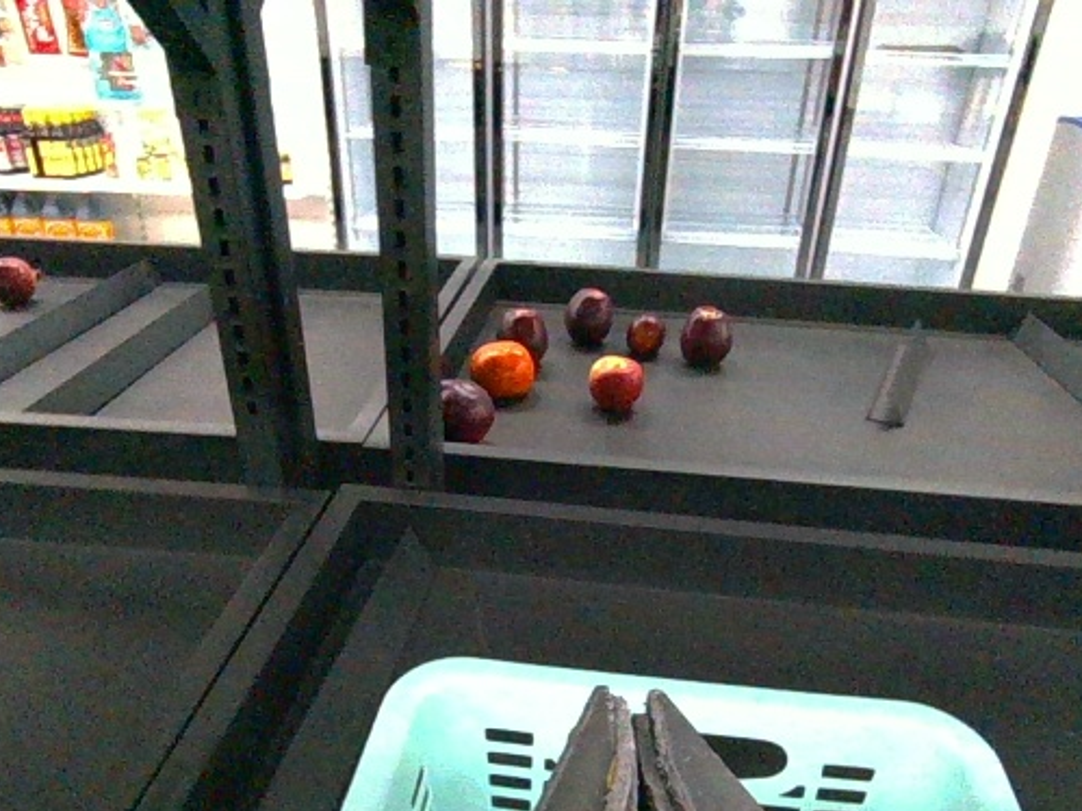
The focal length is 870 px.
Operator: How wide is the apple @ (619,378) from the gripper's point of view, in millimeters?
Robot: 77 millimeters.
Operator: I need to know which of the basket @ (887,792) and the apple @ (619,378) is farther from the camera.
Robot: The apple.
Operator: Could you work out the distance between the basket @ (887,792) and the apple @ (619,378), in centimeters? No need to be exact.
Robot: 86 centimeters.
